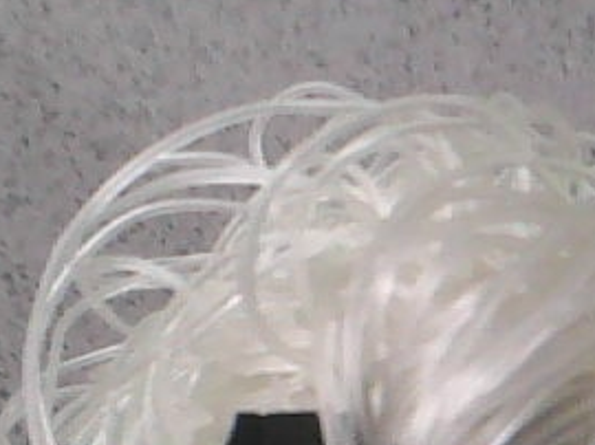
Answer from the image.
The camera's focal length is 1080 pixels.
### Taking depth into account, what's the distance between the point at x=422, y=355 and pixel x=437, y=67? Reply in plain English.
As the crow flies, the point at x=422, y=355 to pixel x=437, y=67 is 9.1 inches.

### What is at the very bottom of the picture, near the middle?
A black, blocky shape that is cut off by the edge, possibly part of the gripper.

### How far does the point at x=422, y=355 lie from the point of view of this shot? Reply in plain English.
Seen from the camera, the point at x=422, y=355 lies at a depth of 4.1 inches.

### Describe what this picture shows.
A tangled mass of pale, shiny, translucent strands loops and curls over a speckled grey surface, with a dark blocky shape at the bottom edge.

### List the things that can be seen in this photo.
A bundle of whitish strands, a speckled grey surface and a black blocky shape.

